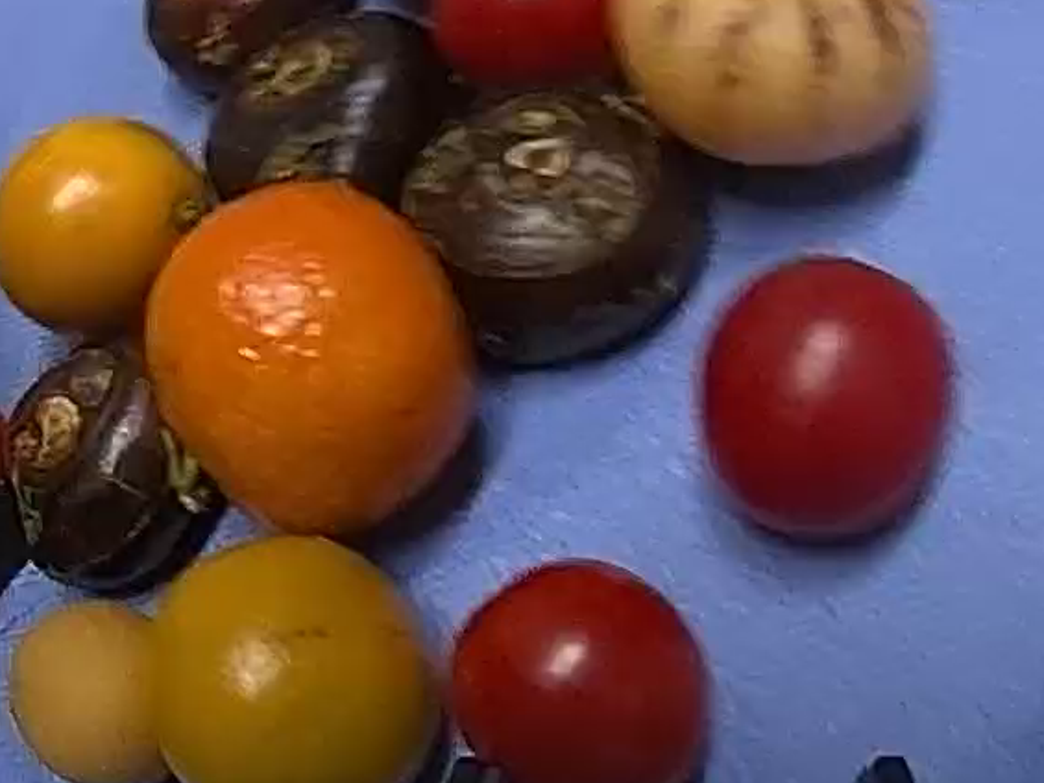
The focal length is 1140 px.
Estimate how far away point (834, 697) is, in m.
0.14
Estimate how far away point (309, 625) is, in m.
0.12
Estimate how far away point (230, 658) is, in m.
0.12
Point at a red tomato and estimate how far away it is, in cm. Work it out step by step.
Pixel: (825, 394)
Endpoints: (826, 257), (826, 545)
Apparent size = 545 - 257 = 288 px
Actual size ~ 3.4 cm
Distance = focal length * actual size / apparent size = 1140 * 3.4 / 288 = 13.5 cm
